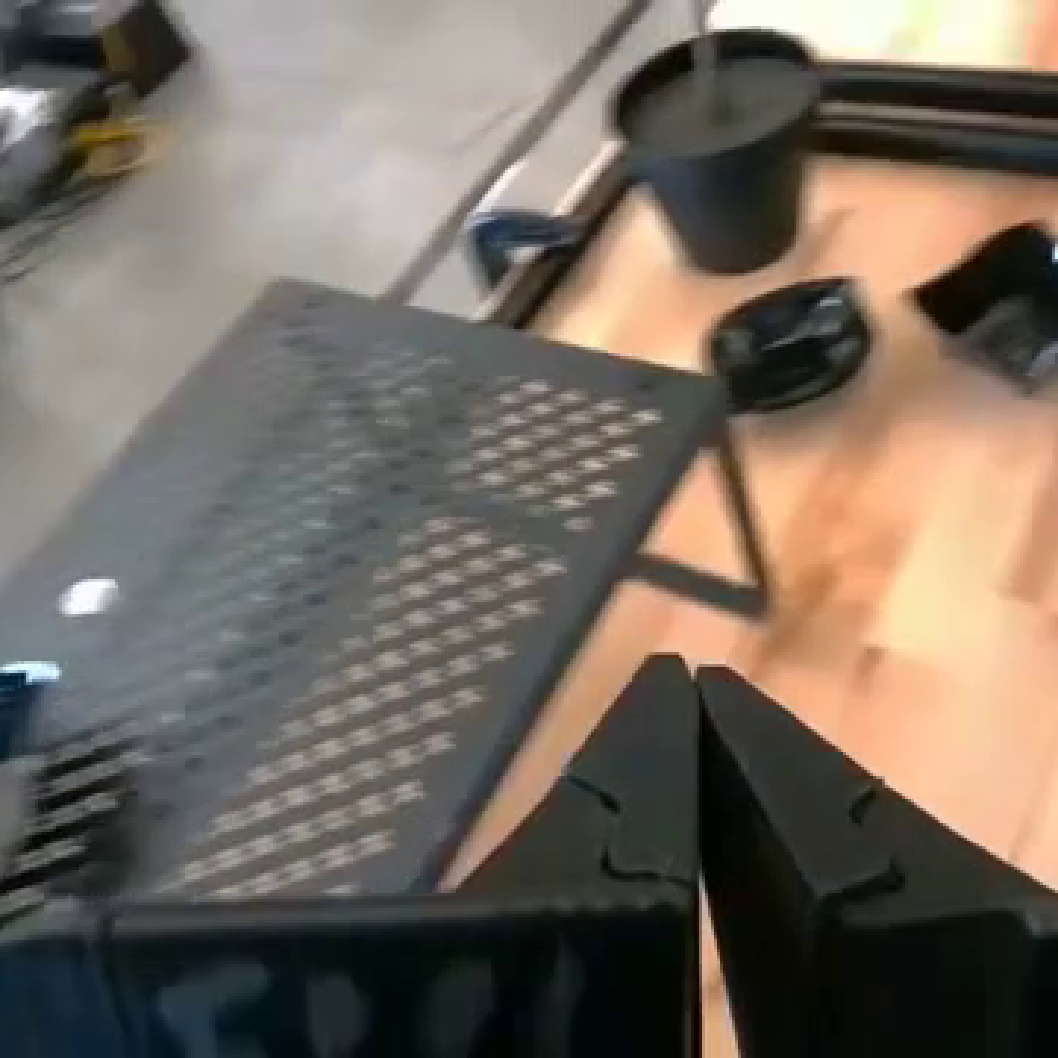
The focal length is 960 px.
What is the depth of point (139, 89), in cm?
287.8
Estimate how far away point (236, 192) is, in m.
2.462
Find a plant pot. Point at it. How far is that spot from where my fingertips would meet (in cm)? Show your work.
Where the fingertips would meet: at (705, 704), depth ≈ 11.0 cm
Plant pot: at (715, 157), depth ≈ 50.1 cm
Ahead = object depth - fingertip depth = 50.1 - 11.0 = 39.1 cm
Right of the fingertips ≈ 4.2 cm
Down from the fingertips ≈ -22.0 cm
Distance = sqrt(ahead^2 + right^2 + down^2) = sqrt(39.1^2 + 4.2^2 + (-22.0)^2) = 45.1 cm
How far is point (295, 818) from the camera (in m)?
0.276
